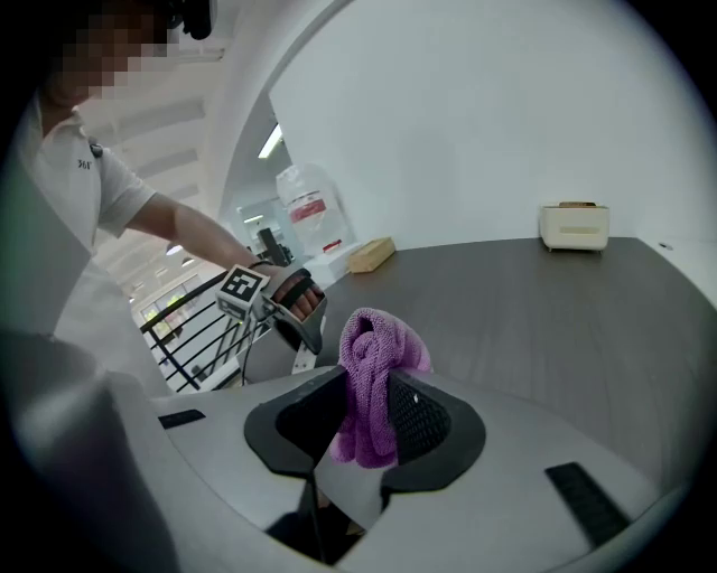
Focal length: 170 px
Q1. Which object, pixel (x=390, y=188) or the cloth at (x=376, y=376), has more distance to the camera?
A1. Pixel (x=390, y=188) is further.

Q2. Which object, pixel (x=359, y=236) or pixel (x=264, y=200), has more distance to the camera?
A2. Pixel (x=264, y=200) is further.

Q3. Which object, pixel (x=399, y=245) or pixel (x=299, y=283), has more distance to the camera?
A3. Pixel (x=399, y=245) is further.

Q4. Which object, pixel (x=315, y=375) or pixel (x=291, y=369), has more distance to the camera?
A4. Pixel (x=291, y=369) is further.

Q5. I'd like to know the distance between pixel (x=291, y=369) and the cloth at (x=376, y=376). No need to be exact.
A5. Straight line: 31 centimeters.

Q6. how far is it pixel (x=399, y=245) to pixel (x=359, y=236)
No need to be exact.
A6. Straight line: 24 centimeters.

